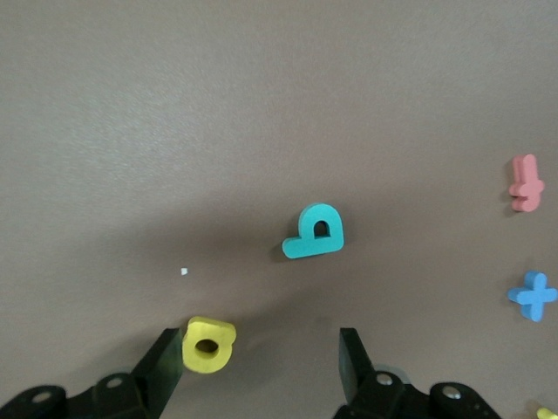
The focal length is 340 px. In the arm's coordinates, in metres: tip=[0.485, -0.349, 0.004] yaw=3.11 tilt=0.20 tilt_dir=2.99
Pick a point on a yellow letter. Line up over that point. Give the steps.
Yellow letter: pixel (207, 344)
Where the gripper would land: (257, 329)
Offset right in the picture ≈ -0.026 m
Offset up in the picture ≈ -0.005 m
Picture right, in the arm's axes = (cos(yaw), sin(yaw)) = (cos(3.11), sin(3.11)) = (-1.000, 0.032)
Picture up, in the arm's axes = (-sin(yaw), cos(yaw)) = (-0.032, -1.000)
Move = offset right × picture right + offset up × picture up = -0.026 × (-1.000, 0.032) + (-0.005) × (-0.032, -1.000) = (0.026, 0.004) m
Target = tip + move = (0.485, -0.349) + (0.026, 0.004) = (0.511, -0.345) m
Length of the move = √(0.026² + 0.004²) = 0.026 m
Lined up before moving (within 0.02 m)? 0.026 ≥ 0.02, so no
